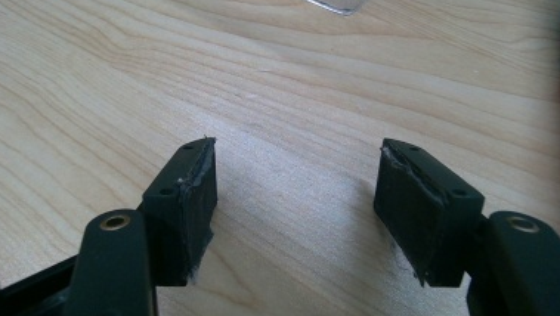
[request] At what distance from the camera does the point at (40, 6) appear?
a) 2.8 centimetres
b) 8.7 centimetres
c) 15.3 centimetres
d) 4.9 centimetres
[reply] c
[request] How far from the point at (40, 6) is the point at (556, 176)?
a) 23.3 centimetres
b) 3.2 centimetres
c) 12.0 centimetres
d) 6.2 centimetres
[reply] a
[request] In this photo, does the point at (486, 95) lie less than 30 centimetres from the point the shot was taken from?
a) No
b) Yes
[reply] b
